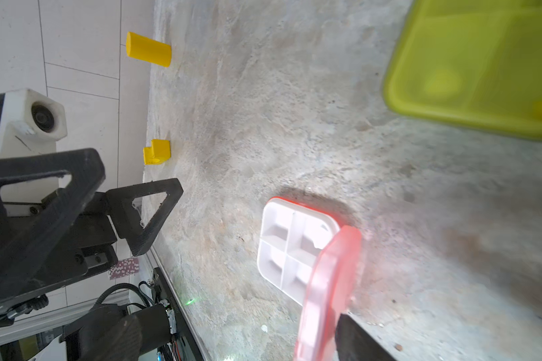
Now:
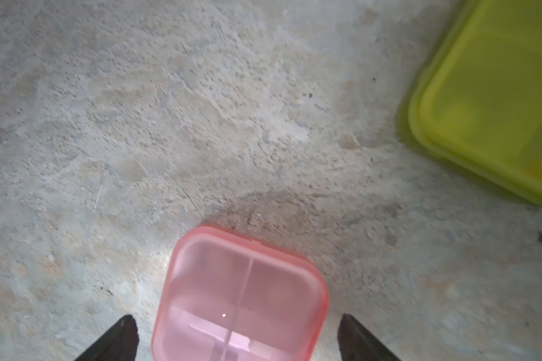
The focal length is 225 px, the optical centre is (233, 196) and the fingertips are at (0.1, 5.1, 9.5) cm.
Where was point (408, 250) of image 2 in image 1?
[427, 205]
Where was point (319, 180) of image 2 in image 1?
[345, 158]
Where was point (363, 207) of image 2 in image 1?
[380, 173]
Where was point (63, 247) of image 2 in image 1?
[225, 216]
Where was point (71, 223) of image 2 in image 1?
[227, 203]
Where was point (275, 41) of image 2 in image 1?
[309, 76]
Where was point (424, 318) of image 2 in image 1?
[455, 271]
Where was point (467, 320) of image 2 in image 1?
[512, 277]
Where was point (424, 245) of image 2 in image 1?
[443, 199]
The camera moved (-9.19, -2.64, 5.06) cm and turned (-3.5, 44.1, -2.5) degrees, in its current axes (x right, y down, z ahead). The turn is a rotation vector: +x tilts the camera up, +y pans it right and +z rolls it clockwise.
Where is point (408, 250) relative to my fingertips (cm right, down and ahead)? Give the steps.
Same point in image 1: (427, 205)
Lens distortion: small
With the camera's turn undone = (427, 205) rotated by (3.5, -44.1, 2.5) degrees = (220, 193)
Disparity in x = 220 - 408 = -188 px
Pixels from centre = 220 - 233 = -13 px
Depth = (focal length * move right - pixels from centre * move ahead) / disparity = (225 * (-9.19) - (-13) * 5.06) / (-188) = (-2067.75 - (-65.78)) / (-188) = -2001.97 / (-188) = 10.6 cm
Right of the camera ≈ 8.3 cm
Down from the camera ≈ 2.4 cm
Offset = (right, down, depth) - fingertips = (8.3, 2.4, 10.6) - (0.1, 5.1, 9.5) = (8.2, -2.7, 1.1) cm
Between the fingers? no
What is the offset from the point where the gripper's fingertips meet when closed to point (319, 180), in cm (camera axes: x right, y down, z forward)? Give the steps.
Same point in image 1: (345, 158)
Lens distortion: small
With the camera's turn undone = (345, 158) rotated by (3.5, -44.1, 2.5) degrees = (163, 147)
Disparity in x = 163 - 319 = -156 px
Pixels from centre = 163 - 233 = -70 px
Depth = (focal length * move right - pixels from centre * move ahead) / disparity = (225 * (-9.19) - (-70) * 5.06) / (-156) = (-2067.75 - (-354.2)) / (-156) = -1713.55 / (-156) = 11.0 cm
Right of the camera = (x - centre x) * depth / focal length = (319 - 233) * 11.0 / 225 = 4.2 cm
Down from the camera = (y - centre y) * depth / focal length = (180 - 196) * 11.0 / 225 = -0.8 cm
Offset = (right, down, depth) - fingertips = (4.2, -0.8, 11.0) - (0.1, 5.1, 9.5) = (4.1, -5.9, 1.5) cm
Between the fingers? no
